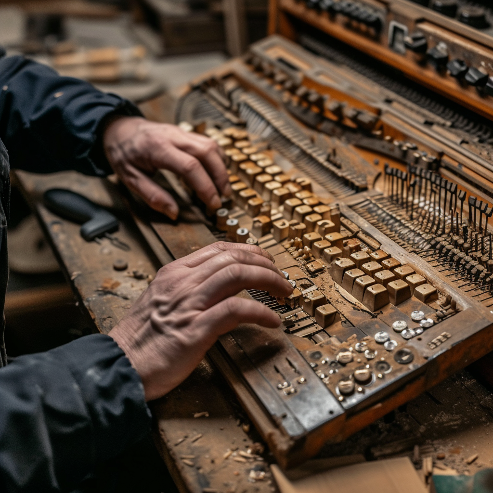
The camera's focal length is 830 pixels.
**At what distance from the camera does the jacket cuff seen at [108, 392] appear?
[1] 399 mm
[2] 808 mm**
2

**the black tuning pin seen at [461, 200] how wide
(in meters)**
0.005 m

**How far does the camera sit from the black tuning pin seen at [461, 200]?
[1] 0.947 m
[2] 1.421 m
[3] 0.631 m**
1

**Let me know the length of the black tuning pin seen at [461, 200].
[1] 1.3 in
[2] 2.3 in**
2

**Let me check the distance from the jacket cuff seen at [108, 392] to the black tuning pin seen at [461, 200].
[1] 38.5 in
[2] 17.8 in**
2

